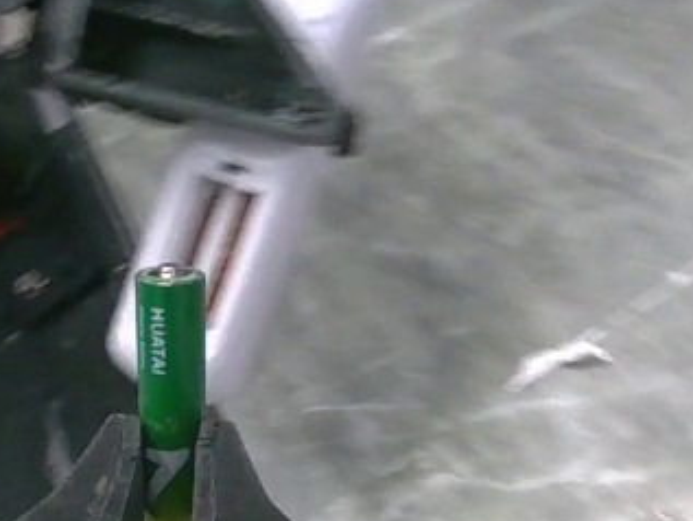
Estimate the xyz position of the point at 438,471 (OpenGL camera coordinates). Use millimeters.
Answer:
(32, -76, -343)

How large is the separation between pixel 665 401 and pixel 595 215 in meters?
0.08

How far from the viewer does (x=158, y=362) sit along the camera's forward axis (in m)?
0.13

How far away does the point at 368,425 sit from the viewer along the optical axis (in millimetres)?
362

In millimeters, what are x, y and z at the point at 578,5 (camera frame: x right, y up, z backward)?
(96, 107, -426)

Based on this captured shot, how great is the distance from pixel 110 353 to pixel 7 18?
19.6 cm

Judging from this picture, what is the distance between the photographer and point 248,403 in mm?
385

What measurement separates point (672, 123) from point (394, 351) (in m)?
0.14

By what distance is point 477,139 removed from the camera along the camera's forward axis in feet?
1.35

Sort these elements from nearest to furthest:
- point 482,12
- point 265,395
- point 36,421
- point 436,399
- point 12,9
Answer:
point 12,9 < point 436,399 < point 265,395 < point 36,421 < point 482,12

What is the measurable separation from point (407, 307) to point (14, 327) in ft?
0.64

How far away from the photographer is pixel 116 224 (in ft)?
1.50

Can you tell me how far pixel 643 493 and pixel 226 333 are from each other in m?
0.14

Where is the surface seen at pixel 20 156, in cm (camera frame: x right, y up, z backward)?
(-16.8, 5.4, -47.3)

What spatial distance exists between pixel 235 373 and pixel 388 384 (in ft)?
0.30

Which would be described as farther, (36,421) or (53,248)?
(53,248)

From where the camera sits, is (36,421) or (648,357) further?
(36,421)

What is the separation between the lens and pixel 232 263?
28.6cm

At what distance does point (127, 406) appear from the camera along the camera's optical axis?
40.2 cm

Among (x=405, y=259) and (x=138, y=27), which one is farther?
(x=405, y=259)

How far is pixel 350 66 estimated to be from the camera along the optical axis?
28.9 centimetres

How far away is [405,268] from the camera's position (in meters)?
0.39

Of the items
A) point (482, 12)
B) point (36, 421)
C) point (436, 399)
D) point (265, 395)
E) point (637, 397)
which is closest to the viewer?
point (637, 397)
